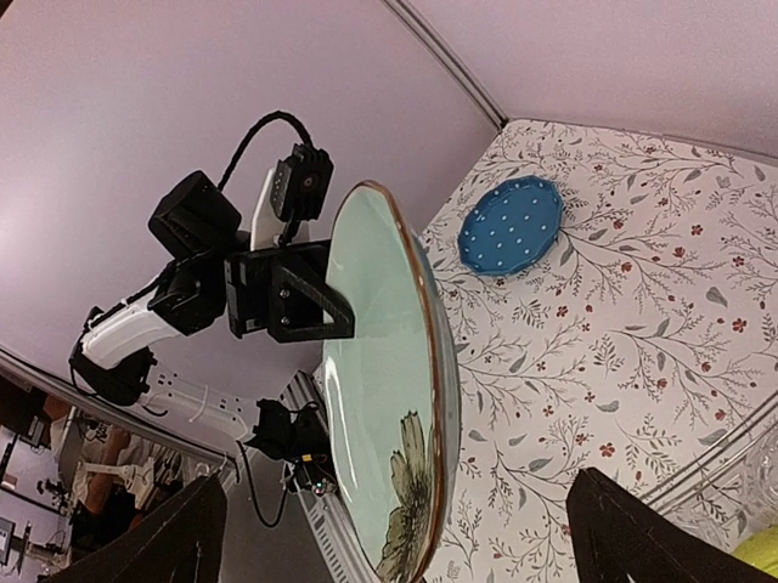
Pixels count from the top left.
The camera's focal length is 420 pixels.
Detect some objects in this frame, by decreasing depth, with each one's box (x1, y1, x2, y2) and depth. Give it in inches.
blue plate: [458, 176, 563, 276]; 25.5 in
metal wire dish rack: [641, 391, 778, 553]; 11.1 in

